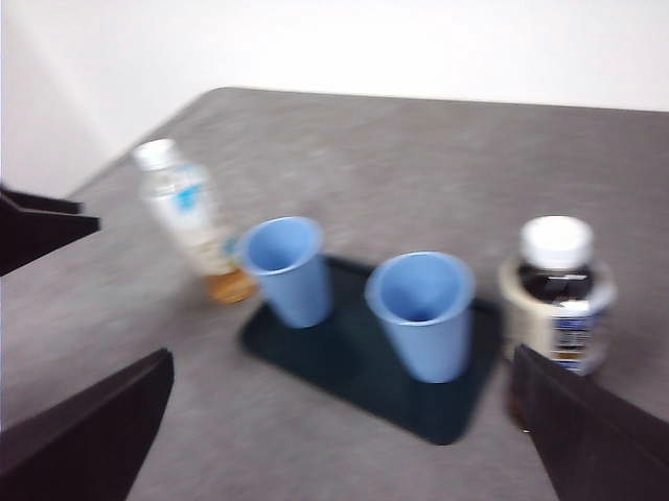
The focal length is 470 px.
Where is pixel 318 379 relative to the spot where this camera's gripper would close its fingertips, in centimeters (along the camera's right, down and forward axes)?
(-2.6, 10.3, 35.4)

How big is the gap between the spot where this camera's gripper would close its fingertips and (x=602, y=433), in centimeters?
6.0

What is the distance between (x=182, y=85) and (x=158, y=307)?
74.9 centimetres

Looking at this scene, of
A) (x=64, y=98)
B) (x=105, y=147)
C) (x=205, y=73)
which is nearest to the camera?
(x=205, y=73)

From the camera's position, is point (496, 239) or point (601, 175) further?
point (601, 175)

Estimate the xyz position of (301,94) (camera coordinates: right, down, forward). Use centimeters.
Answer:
(-8.5, -32.1, 97.6)

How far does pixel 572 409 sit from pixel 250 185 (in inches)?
28.30

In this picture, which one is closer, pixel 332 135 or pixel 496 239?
pixel 496 239

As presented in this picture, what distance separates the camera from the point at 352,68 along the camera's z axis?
89.1 centimetres

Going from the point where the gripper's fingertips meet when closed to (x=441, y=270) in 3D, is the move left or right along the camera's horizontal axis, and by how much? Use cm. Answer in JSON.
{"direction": "right", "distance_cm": 8.8}

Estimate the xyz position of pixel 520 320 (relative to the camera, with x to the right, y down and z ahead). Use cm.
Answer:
(11.6, 4.7, 30.9)

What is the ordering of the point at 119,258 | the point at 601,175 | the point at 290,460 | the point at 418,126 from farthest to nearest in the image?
the point at 418,126 → the point at 119,258 → the point at 601,175 → the point at 290,460

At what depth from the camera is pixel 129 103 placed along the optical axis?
1.340 m

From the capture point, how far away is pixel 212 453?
1.475ft

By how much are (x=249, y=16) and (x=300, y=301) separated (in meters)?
0.683

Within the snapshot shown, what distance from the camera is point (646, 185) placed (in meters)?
0.578

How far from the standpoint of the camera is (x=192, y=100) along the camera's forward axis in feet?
3.542

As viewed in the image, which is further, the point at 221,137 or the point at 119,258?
the point at 221,137

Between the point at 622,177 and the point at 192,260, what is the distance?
53.6 cm

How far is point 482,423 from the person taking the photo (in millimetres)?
415

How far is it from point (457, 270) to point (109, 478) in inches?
13.56

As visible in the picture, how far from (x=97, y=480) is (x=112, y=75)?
1.418m

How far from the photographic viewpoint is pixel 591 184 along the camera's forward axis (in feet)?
1.964

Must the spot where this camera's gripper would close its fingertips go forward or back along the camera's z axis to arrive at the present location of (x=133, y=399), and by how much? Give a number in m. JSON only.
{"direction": "back", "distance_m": 0.021}

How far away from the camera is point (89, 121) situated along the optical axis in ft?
4.992

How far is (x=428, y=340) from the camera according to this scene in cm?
38.8

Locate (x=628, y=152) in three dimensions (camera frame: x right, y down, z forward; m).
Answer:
(0.378, -0.127, 0.626)
